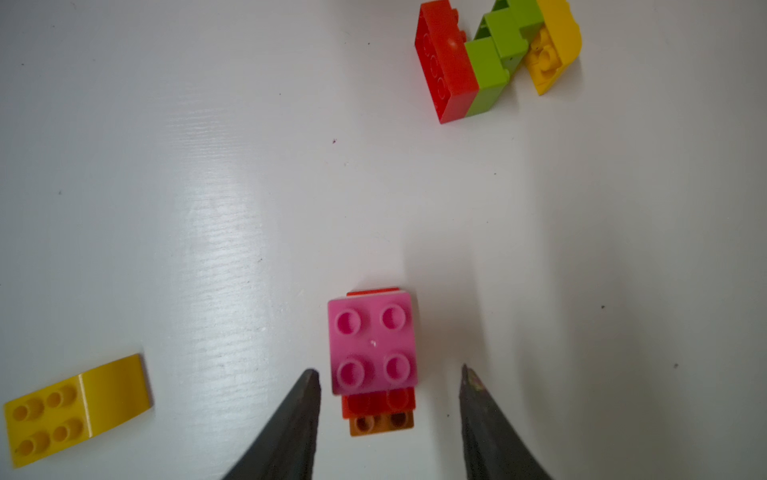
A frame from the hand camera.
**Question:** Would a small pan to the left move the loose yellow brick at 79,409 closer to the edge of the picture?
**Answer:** No.

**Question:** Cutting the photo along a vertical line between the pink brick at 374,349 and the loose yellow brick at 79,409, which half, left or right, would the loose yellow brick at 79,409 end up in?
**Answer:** Left.

